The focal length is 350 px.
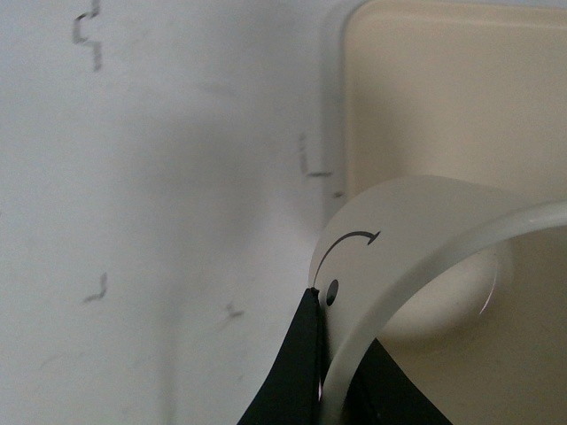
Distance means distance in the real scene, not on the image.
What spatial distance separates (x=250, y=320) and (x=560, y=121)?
0.267 metres

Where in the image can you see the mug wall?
(400, 238)

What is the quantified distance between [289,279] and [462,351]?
0.356ft

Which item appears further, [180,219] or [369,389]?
[180,219]

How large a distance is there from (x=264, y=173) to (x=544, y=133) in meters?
0.209

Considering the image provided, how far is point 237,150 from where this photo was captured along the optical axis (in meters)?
0.236

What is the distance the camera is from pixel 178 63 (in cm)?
23.7

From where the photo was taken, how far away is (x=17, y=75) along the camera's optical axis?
22.5 cm

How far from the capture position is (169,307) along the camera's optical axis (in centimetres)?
22.2

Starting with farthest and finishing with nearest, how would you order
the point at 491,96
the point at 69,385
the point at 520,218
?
the point at 491,96, the point at 69,385, the point at 520,218

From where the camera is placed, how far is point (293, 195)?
0.778 ft

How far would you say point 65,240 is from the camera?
0.219m

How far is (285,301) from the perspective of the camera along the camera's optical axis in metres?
0.230

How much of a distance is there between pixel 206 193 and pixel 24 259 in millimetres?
118

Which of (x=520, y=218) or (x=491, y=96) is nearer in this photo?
(x=520, y=218)

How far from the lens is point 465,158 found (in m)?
0.250

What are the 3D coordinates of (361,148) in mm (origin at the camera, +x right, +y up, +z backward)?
(53, 48, -243)

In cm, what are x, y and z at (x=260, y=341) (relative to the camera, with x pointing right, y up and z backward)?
(-1.4, -7.9, -22.5)
